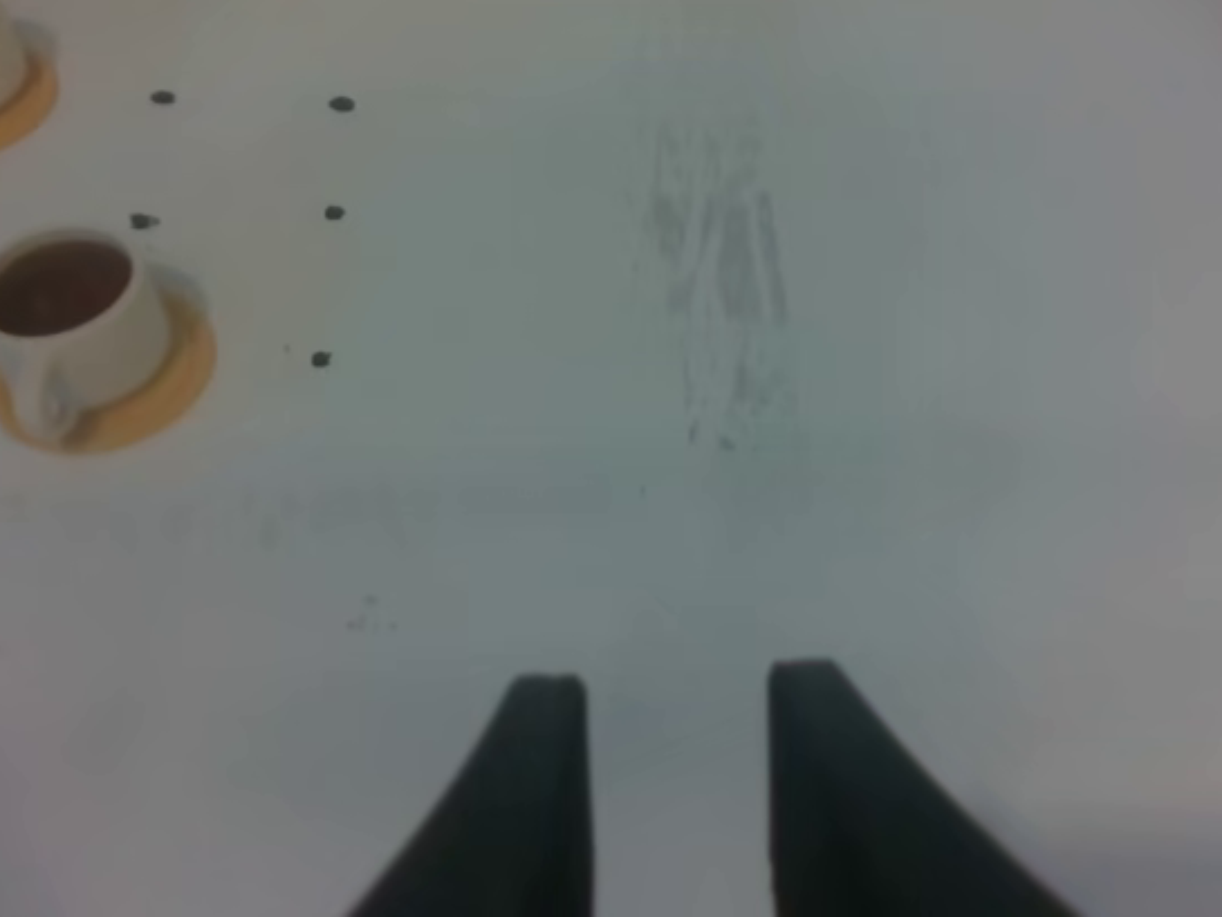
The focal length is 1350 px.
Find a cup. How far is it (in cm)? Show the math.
Location: (70, 317)
Opposite edges: (29, 238), (111, 400)
Size in pixels = √((111 - 29)² + (400 - 238)²) = 182 px
Actual size ≈ 6.2 cm
Depth = focal length × actual size / size in pixels = 1350 × 6.2 / 182 = 46.0 cm
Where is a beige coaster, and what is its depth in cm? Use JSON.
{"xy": [155, 406], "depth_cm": 44.7}
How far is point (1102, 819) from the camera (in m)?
0.35
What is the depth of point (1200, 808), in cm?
11.0
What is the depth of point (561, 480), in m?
0.43
